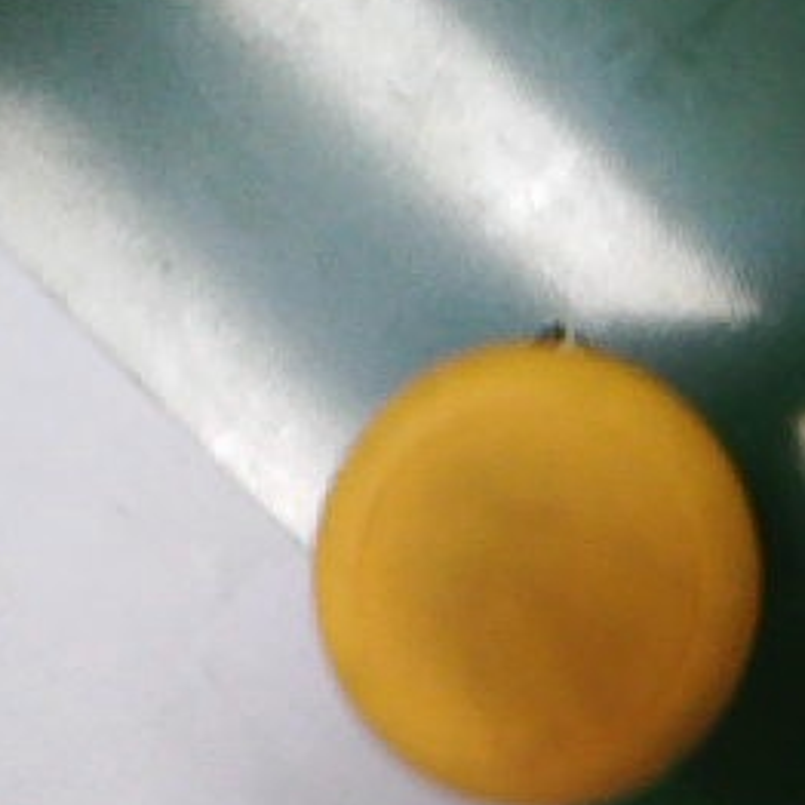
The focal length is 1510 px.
(1) Does the yellow button fit in 1 inch of space side to side?
A) Yes B) No
Solution: B
(2) How far into the scene is the yellow button, counting from the camera?
A) 5.3 inches B) 8.6 inches C) 14.1 inches
Solution: A
